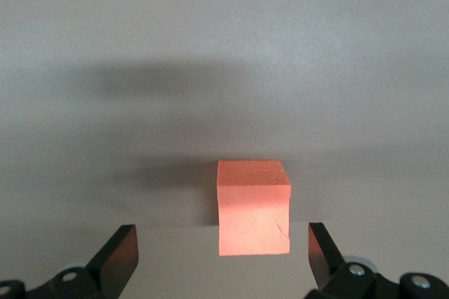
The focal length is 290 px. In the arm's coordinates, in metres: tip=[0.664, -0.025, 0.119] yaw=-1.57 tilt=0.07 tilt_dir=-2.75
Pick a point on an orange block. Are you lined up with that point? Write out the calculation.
Orange block: pixel (253, 186)
Spot straight below the gripper: (225, 180)
Error right in the picture ≈ 0.021 m
Error up in the picture ≈ -0.003 m
Picture right, in the arm's axes = (cos(yaw), sin(yaw)) = (cos(-1.57), sin(-1.57)) = (0.001, -1.000)
Picture up, in the arm's axes = (-sin(yaw), cos(yaw)) = (1.000, 0.001)
Move = error right × picture right + error up × picture up = 0.021 × (0.001, -1.000) + (-0.003) × (1.000, 0.001) = (-0.003, -0.021) m
New position = tip + move = (0.664, -0.025) + (-0.003, -0.021) = (0.661, -0.046) m
Length of the move = √((-0.003)² + (-0.021)²) = 0.021 m
Lined up (within 0.02 m)? 0.021 ≥ 0.02, so no
